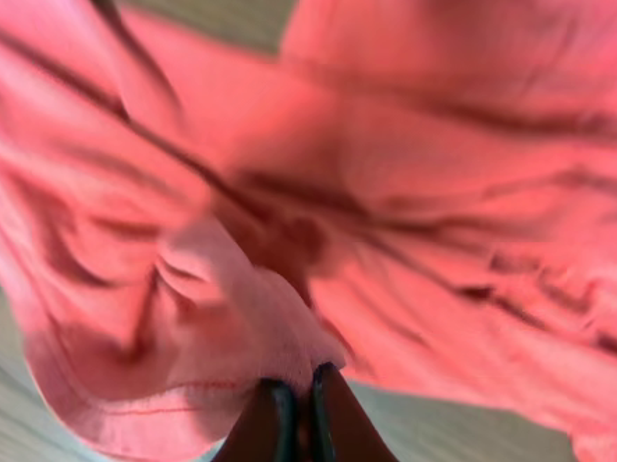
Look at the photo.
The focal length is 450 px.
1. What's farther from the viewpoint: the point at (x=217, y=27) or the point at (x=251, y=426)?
The point at (x=217, y=27).
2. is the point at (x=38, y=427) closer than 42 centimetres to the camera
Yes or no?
Yes.
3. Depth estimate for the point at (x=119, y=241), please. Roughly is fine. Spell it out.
Twenty-eight centimetres.
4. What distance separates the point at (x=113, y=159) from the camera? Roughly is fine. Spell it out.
Twenty-eight centimetres.
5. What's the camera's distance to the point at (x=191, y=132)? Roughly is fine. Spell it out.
Twenty-eight centimetres.
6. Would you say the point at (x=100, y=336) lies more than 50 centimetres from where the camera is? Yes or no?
No.
